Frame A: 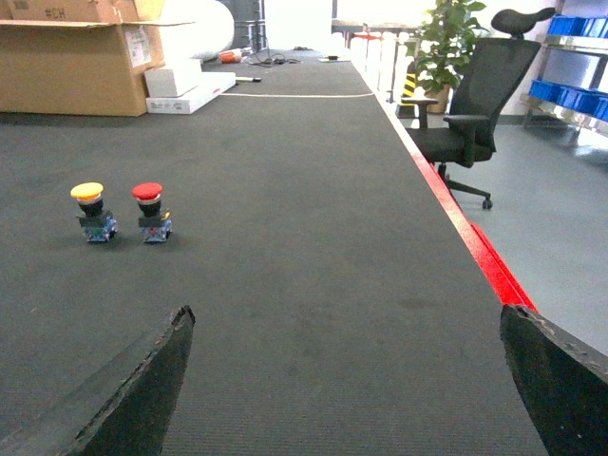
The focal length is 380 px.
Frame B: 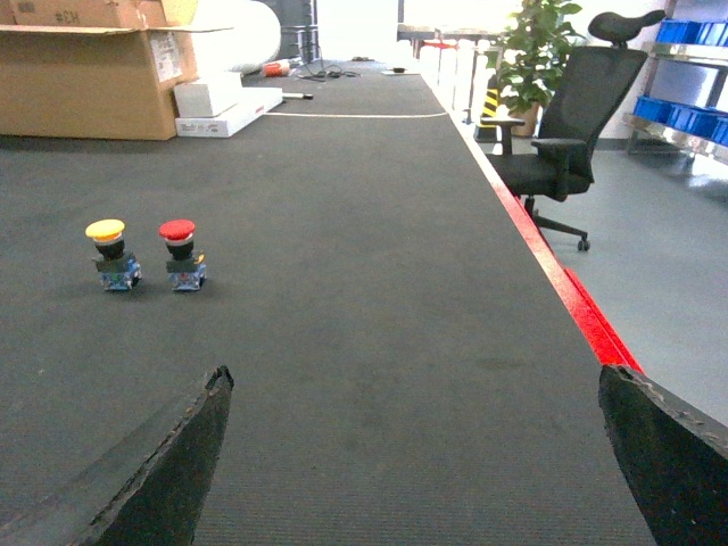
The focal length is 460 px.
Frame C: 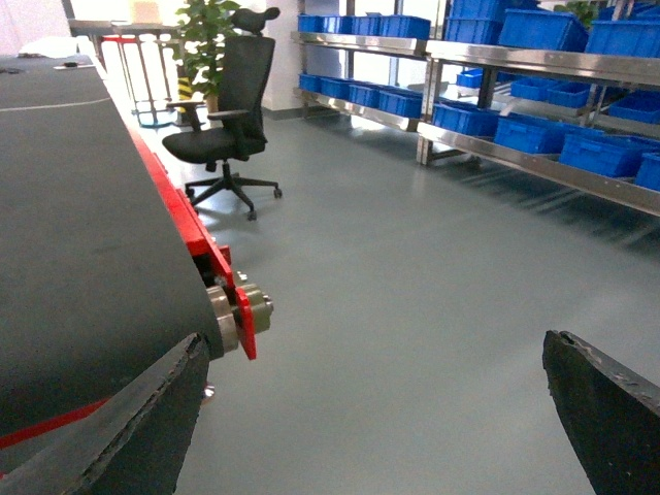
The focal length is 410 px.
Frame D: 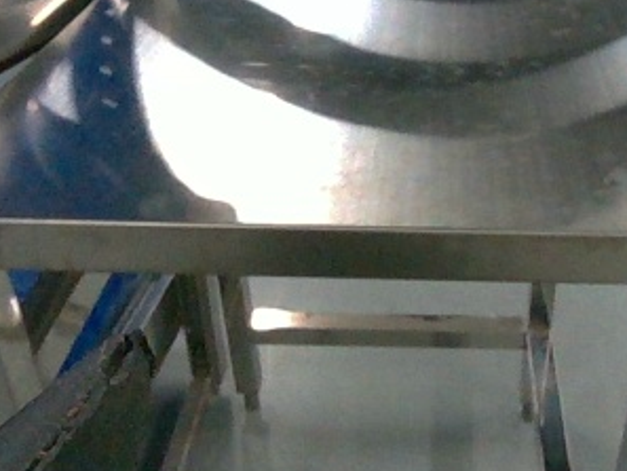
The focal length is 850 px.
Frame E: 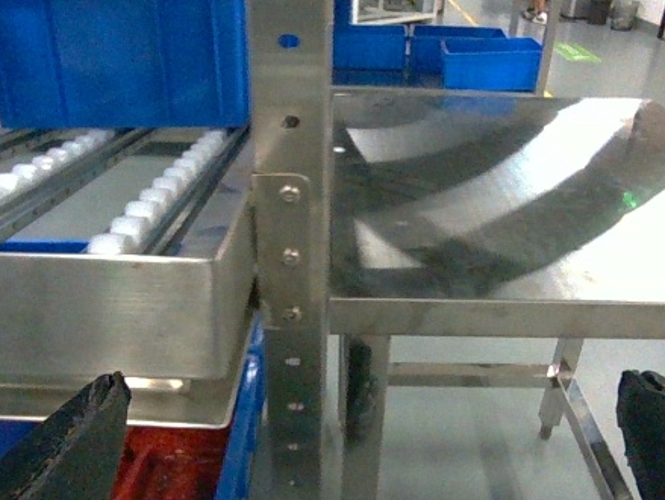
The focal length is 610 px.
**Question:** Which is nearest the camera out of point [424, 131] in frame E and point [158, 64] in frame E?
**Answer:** Point [158, 64] in frame E is in front.

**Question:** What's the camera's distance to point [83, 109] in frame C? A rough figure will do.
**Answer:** I'd estimate 132 centimetres.

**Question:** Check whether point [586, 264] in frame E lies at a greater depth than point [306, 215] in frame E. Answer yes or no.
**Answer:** yes

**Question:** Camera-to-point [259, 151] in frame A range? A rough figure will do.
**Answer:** About 89 centimetres from the camera.

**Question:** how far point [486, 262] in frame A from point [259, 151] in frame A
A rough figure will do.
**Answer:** roughly 57 centimetres

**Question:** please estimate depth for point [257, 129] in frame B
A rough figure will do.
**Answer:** 124 centimetres or so.

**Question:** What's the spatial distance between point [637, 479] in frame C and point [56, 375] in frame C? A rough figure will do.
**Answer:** Approximately 47 centimetres.

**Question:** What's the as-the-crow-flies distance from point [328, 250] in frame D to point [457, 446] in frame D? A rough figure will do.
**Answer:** Roughly 95 centimetres in a straight line.

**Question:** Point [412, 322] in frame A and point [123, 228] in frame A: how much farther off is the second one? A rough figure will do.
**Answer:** by 16 centimetres

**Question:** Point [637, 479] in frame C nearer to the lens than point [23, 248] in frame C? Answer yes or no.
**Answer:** yes

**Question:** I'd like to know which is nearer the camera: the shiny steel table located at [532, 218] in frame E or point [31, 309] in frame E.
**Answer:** I'd say point [31, 309] in frame E.

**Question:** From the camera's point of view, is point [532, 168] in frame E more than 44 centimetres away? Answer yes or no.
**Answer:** yes

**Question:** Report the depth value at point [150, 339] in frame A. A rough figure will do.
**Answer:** Estimated at 8 centimetres.

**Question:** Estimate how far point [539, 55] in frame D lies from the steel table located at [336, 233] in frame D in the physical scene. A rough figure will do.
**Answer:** About 32 centimetres.

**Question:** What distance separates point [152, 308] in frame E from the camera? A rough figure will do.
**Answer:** Around 29 centimetres.

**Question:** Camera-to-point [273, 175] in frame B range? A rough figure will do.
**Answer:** Close to 92 centimetres.

